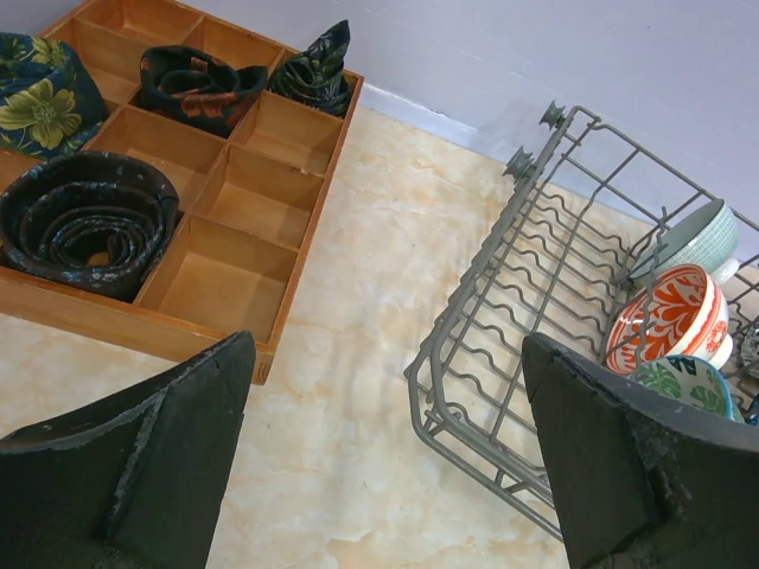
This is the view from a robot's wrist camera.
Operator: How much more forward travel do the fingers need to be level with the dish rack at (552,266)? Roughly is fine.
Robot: 10 inches ahead.
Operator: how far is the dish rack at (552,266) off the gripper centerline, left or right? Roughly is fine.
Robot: Roughly 7 inches to the right.
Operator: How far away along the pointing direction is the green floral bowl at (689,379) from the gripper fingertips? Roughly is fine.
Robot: Still 3 inches.
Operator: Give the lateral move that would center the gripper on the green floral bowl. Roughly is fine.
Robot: Roughly 9 inches to the right.
